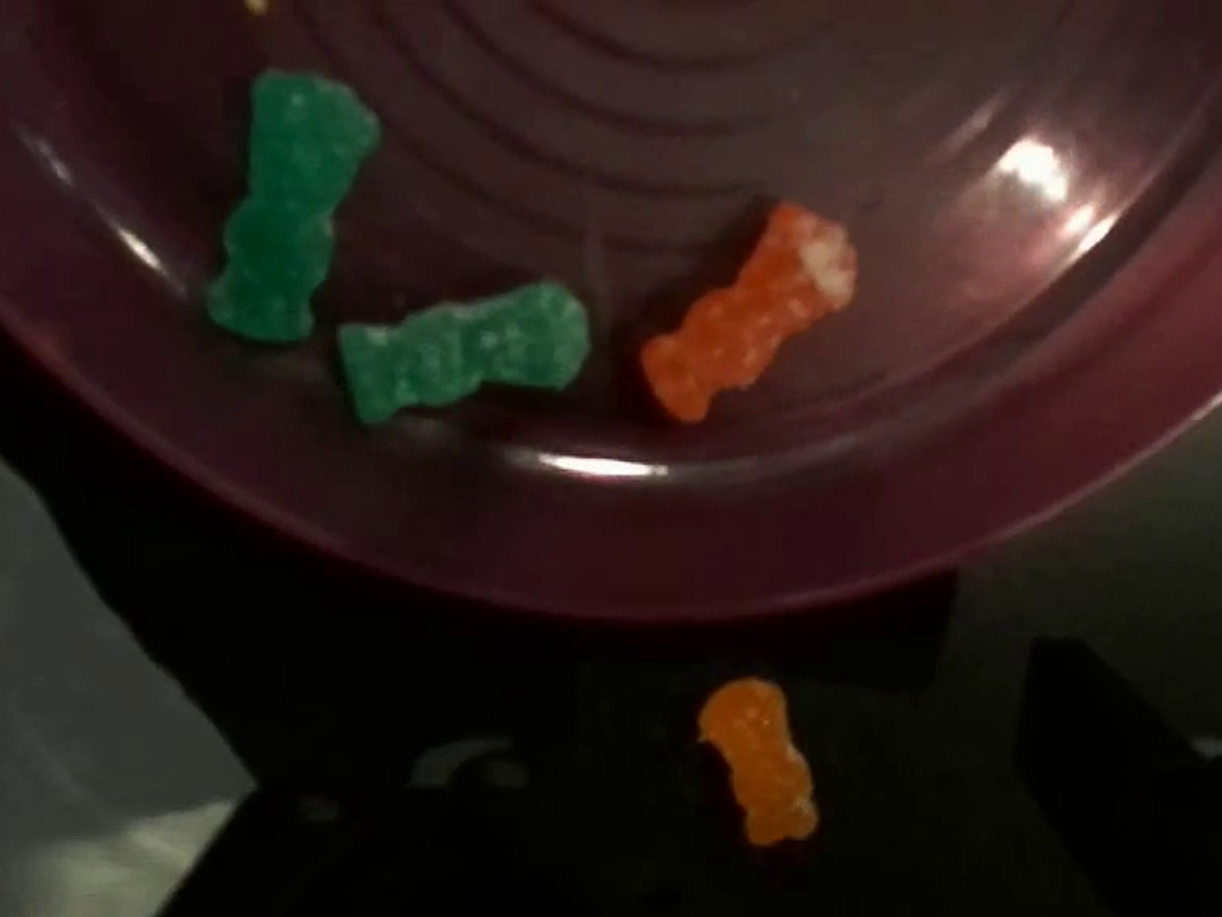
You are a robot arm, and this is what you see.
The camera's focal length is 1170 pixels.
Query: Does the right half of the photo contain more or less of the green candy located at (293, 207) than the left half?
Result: Less
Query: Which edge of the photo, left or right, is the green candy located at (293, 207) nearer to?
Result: Left
